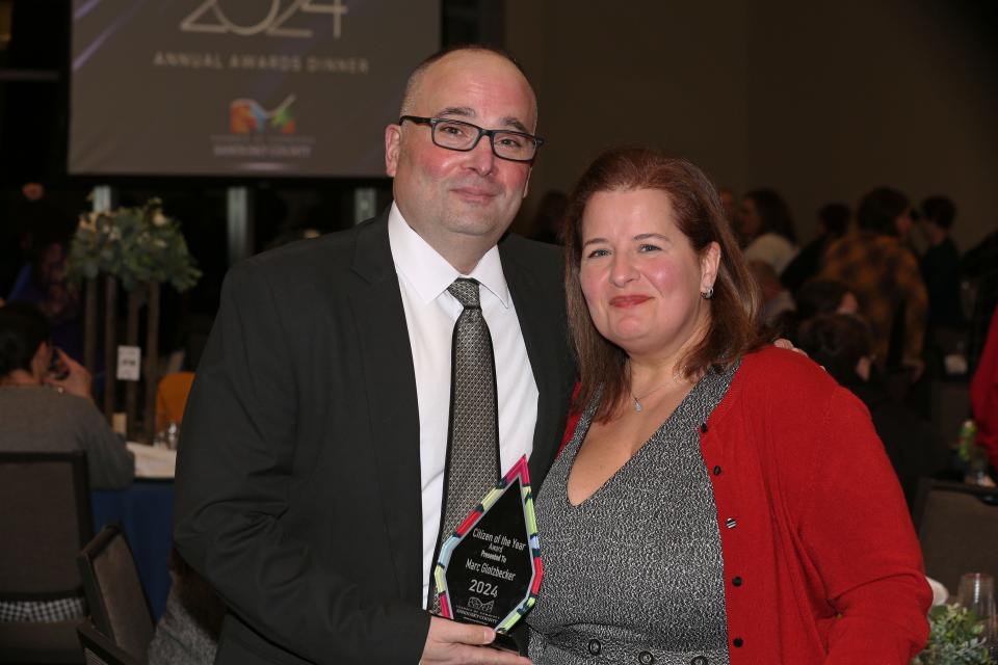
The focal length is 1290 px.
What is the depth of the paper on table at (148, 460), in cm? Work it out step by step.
Opposite edges: (129, 450), (176, 451)
True span: about 18.3 cm
Span in the image = sqrt((176 - 129)^2 + (451 - 450)^2) = 47 px
Depth = focal length * true span / span in the image = 1290 * 18.3 / 47 = 502.3 cm
